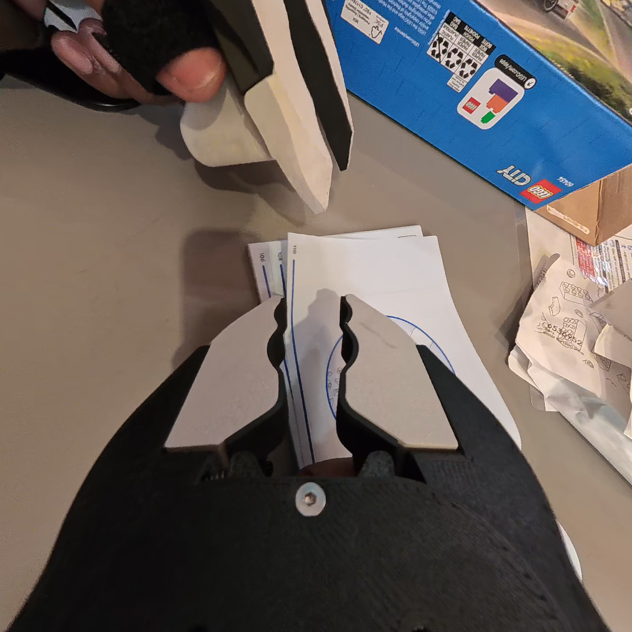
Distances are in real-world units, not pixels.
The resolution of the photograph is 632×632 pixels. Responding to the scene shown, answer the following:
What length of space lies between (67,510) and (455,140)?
0.324 m

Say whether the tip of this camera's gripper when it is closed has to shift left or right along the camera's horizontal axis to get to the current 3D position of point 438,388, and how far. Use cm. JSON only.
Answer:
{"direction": "right", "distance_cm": 3.7}

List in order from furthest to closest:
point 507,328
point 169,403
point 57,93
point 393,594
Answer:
point 507,328 → point 57,93 → point 169,403 → point 393,594

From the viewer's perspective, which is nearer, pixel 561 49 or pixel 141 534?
pixel 141 534

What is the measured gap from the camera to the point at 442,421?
0.223 ft

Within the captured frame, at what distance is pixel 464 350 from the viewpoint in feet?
0.627

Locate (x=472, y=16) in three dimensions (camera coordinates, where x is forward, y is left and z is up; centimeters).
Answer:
(14.6, -8.6, 16.5)

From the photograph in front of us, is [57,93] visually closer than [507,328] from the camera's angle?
Yes

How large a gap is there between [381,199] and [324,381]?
0.137 metres

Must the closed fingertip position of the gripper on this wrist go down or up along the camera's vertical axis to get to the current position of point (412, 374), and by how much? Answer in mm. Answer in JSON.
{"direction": "down", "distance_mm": 27}

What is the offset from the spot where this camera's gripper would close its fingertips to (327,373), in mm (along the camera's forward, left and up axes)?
(15, -8, -43)

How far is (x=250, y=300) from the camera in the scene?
0.157 metres

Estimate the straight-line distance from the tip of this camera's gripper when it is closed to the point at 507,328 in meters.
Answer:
0.165

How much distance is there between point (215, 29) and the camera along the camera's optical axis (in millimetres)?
84

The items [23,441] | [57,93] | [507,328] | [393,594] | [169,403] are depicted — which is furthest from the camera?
[507,328]

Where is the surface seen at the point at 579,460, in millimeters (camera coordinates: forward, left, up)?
(203, -202, -111)

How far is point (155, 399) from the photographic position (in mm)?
74

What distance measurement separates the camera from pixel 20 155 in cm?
13.7

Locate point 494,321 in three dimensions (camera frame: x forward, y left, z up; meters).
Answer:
(0.206, -0.139, -0.004)

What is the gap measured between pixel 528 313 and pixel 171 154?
0.269 metres

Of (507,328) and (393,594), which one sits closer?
(393,594)

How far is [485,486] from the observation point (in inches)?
2.17

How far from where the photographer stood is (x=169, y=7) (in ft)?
0.267

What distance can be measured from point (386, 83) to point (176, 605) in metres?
0.266

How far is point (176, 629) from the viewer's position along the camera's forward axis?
0.120 ft

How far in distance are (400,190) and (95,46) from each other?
184 mm

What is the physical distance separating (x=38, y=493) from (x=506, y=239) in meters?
0.335
